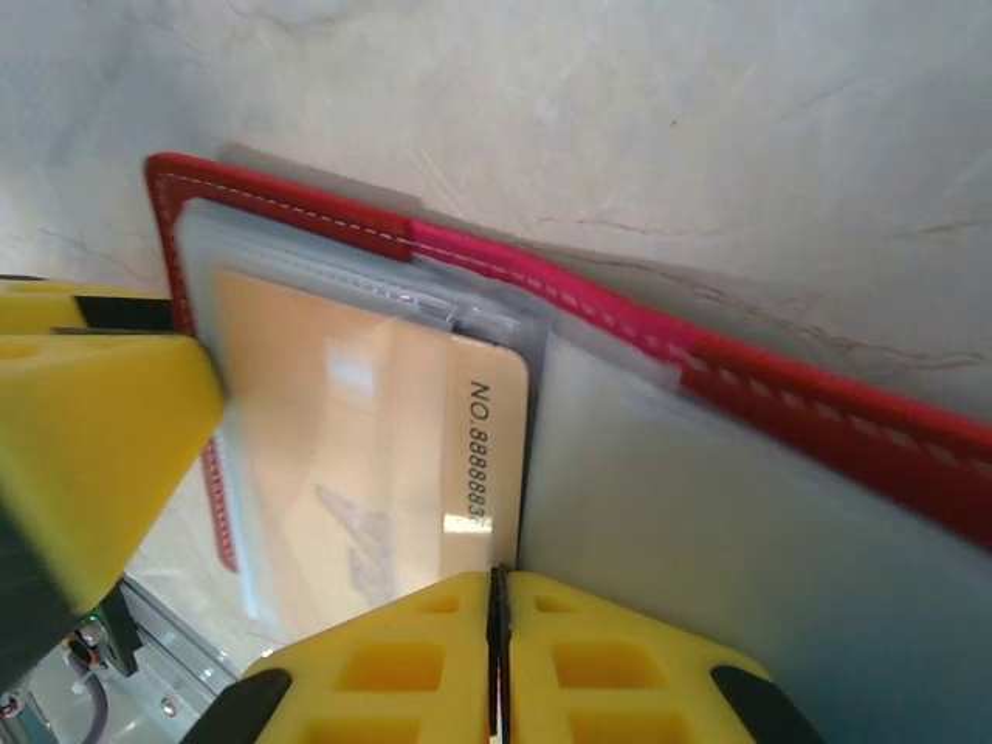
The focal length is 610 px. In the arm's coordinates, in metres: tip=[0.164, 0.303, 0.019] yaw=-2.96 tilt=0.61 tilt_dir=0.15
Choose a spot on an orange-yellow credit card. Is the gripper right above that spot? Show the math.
Orange-yellow credit card: pixel (374, 442)
Going straight down, the gripper lands at: (534, 563)
Error right in the image ≈ -0.023 m
Error up in the image ≈ 0.021 m
Image right, in the arm's axes = (cos(yaw), sin(yaw)) = (cos(-2.96), sin(-2.96)) = (-0.984, -0.181)
Image up, in the arm's axes = (-sin(yaw), cos(yaw)) = (0.181, -0.984)
Move = error right × image right + error up × image up = -0.023 × (-0.984, -0.181) + 0.021 × (0.181, -0.984) = (0.026, -0.017) m
New position = tip + move = (0.164, 0.303) + (0.026, -0.017) = (0.190, 0.286) m
Distance to move = √(0.026² + (-0.017)²) = 0.031 m
Lined up (within 0.02 m)? 0.031 ≥ 0.02, so no
